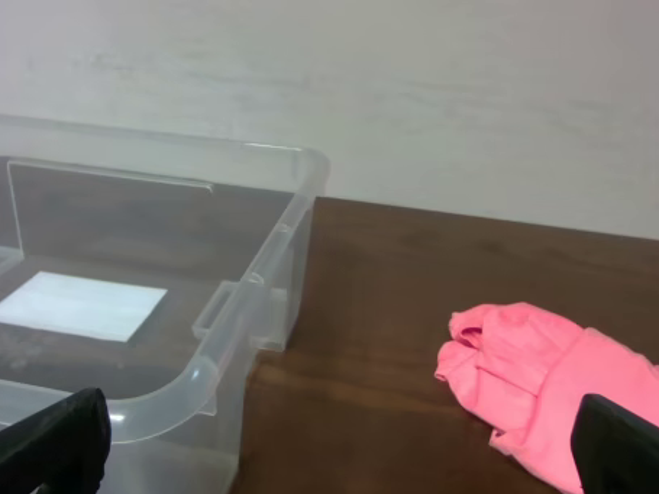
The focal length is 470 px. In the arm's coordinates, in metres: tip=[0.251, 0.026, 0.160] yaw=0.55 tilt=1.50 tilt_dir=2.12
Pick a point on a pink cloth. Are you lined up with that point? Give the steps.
Pink cloth: pixel (523, 361)
Spot straight below the gripper: below the picture
Error right in the picture ~ 0.119 m
Error up in the picture ~ 0.166 m
Picture right, in the arm's axes = (cos(yaw), sin(yaw)) = (cos(0.55), sin(0.55)) = (0.853, 0.523)
Picture up, in the arm's axes = (-sin(yaw), cos(yaw)) = (-0.523, 0.853)
Move = error right * picture right + error up * picture up = 0.119 * (0.853, 0.523) + 0.166 * (-0.523, 0.853) = (0.015, 0.204) m
Goal = tip + move = (0.251, 0.026) + (0.015, 0.204) = (0.266, 0.230) m
Distance to move = sqrt(0.015**2 + 0.204**2) = 0.205 m
Lined up (within 0.02 m)? 0.205 >= 0.02, so no
